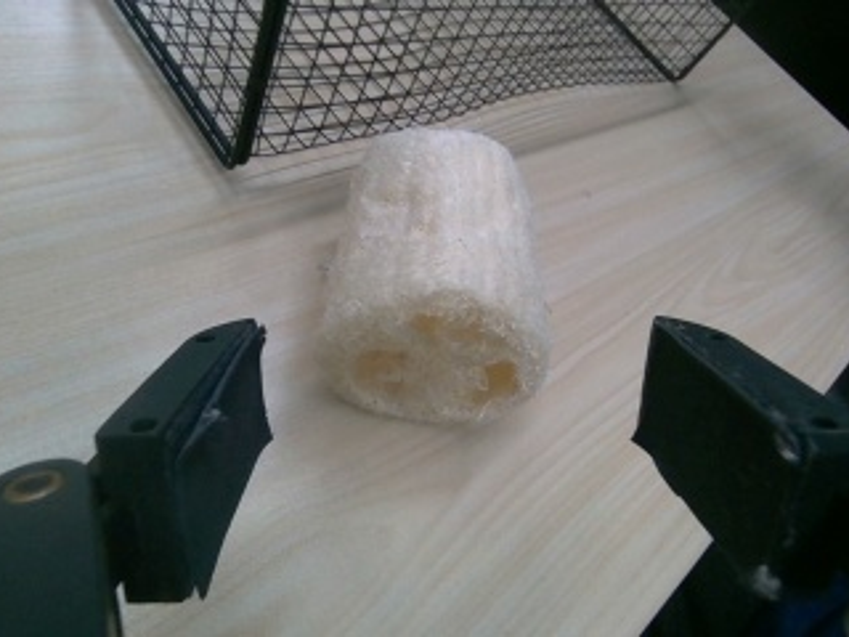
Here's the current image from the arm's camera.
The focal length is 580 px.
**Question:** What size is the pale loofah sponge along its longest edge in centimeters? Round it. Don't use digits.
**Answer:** Nine centimetres

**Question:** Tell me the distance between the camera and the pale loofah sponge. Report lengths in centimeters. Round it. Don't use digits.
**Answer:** Fifteen centimetres

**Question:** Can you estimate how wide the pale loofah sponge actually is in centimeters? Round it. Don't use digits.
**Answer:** Six centimetres

